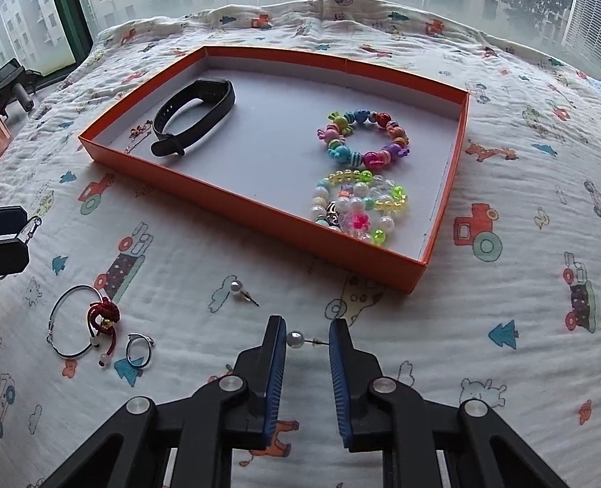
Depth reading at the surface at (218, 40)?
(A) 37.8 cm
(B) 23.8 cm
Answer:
(A)
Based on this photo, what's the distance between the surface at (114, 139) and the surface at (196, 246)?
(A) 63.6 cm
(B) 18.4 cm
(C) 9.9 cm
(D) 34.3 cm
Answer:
(B)
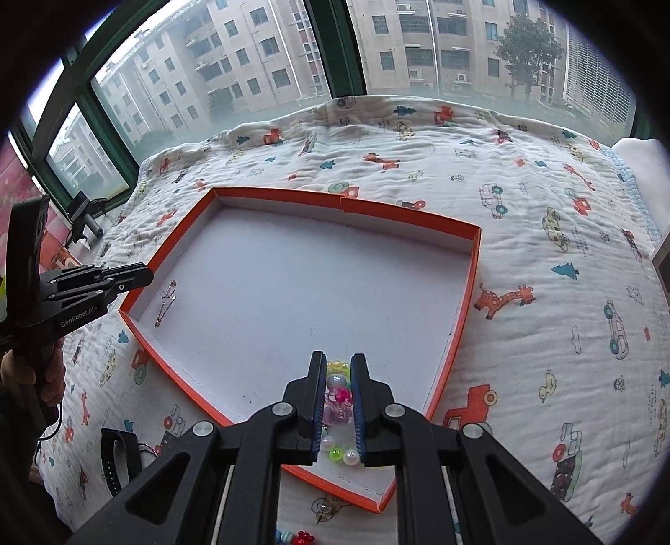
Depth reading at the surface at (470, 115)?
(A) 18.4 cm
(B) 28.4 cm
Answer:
(B)
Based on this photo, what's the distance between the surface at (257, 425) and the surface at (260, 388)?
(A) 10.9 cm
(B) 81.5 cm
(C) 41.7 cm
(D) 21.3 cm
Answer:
(A)
